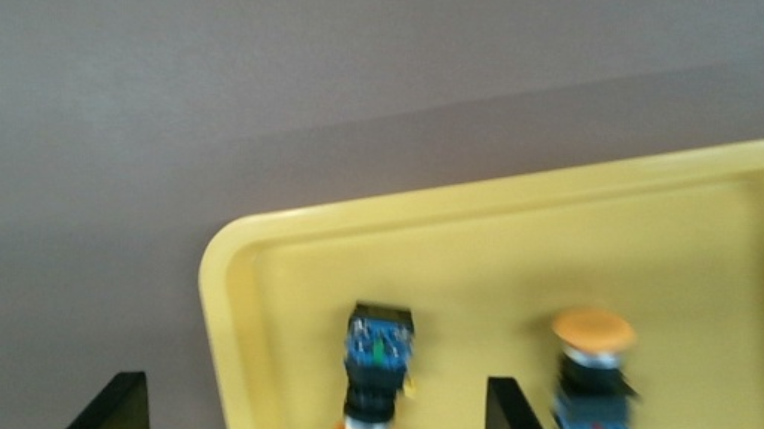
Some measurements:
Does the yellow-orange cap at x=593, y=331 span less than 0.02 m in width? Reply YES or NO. NO
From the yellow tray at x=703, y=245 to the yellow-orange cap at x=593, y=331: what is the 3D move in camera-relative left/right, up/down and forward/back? 0.066 m to the left, then 0.043 m down, then 0.014 m back
